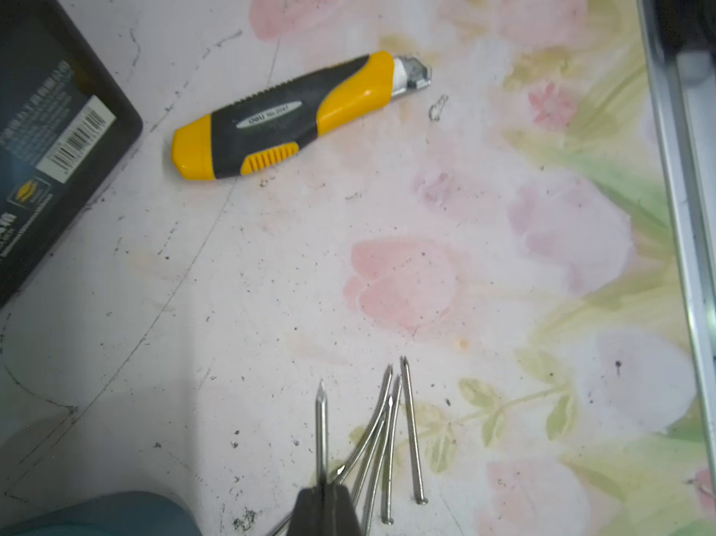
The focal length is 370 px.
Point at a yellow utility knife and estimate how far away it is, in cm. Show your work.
Position in the image: (257, 131)
Opposite edges: (175, 165), (423, 64)
Apparent span = sqrt((423 - 175)**2 + (165 - 64)**2) = 268 px
Physical span ~ 15.6 cm
Depth = focal length * physical span / apparent span = 370 * 15.6 / 268 = 21.5 cm
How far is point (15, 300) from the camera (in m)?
0.212
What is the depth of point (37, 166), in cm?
16.9
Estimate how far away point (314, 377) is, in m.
0.212
